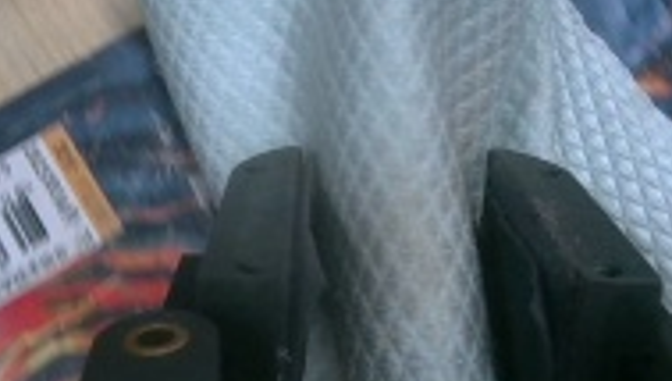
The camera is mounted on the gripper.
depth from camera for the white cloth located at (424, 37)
It's about 3 inches away.
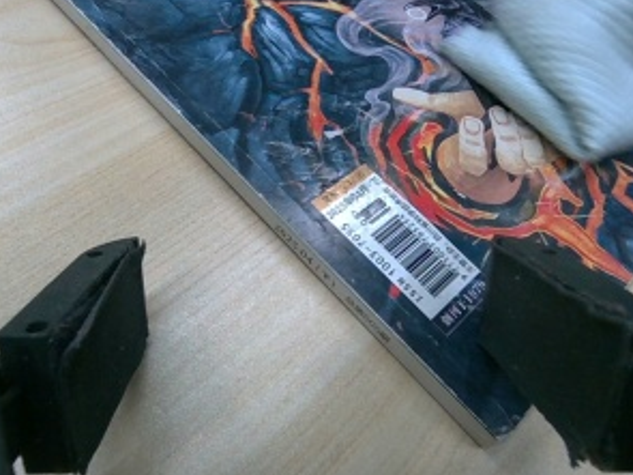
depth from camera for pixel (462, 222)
It's about 5 inches away.
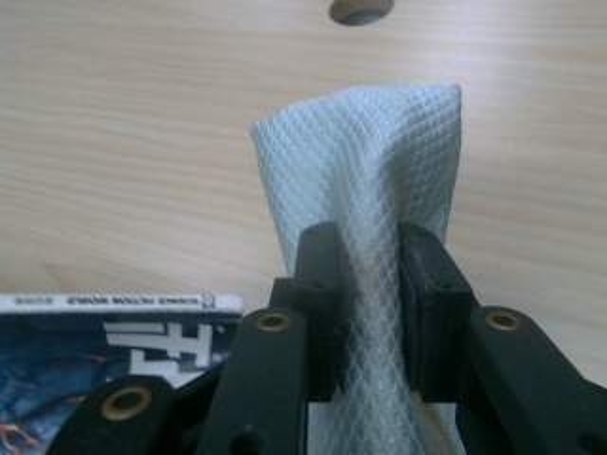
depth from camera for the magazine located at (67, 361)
It's about 7 inches away.
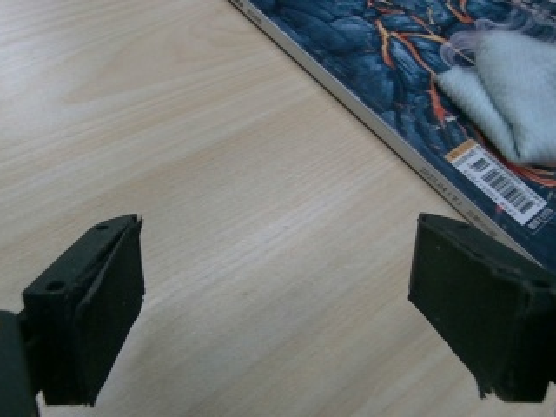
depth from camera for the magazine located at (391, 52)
It's about 8 inches away.
